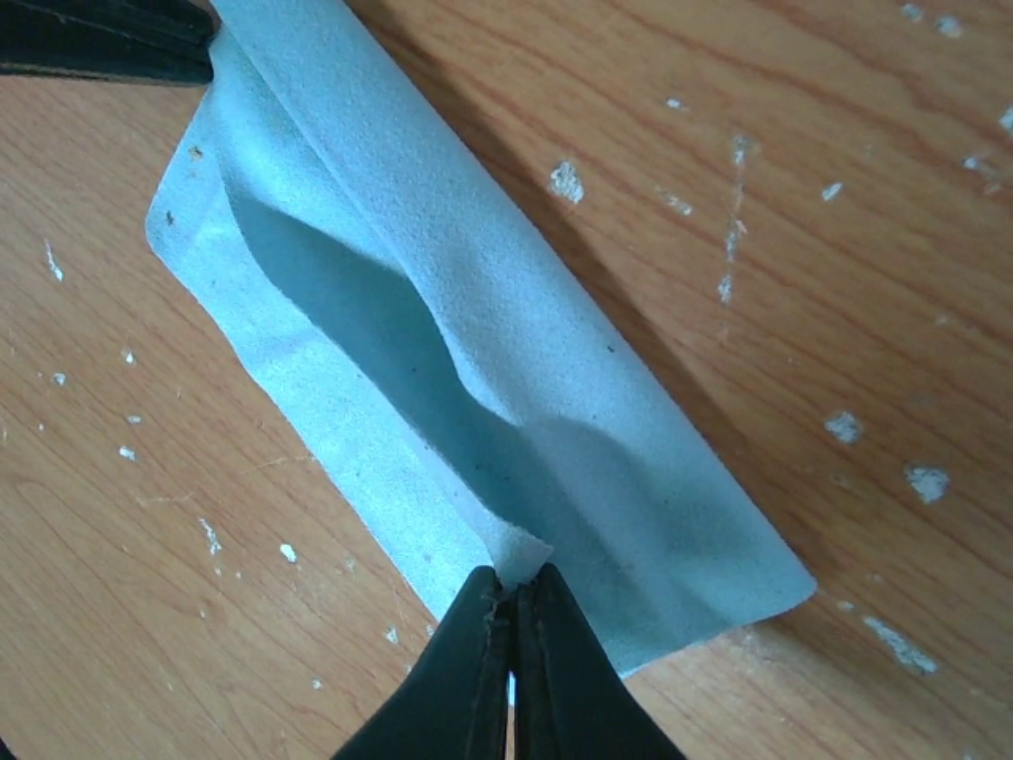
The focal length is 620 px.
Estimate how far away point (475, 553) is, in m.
0.114
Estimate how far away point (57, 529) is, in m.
0.185
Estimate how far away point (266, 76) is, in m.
0.103
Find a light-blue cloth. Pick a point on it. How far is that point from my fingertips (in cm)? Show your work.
Where the fingertips would meet: at (515, 588), depth ~ 9.6 cm
Light-blue cloth: at (455, 380), depth ~ 10.3 cm
Forward = object depth - fingertip depth = 10.3 - 9.6 = 0.7 cm
Right of the fingertips ~ -1.0 cm
Down from the fingertips ~ -3.2 cm
Straight-line distance = sqrt(forward**2 + right**2 + down**2) = sqrt(0.7**2 + (-1.0)**2 + (-3.2)**2) = 3.4 cm
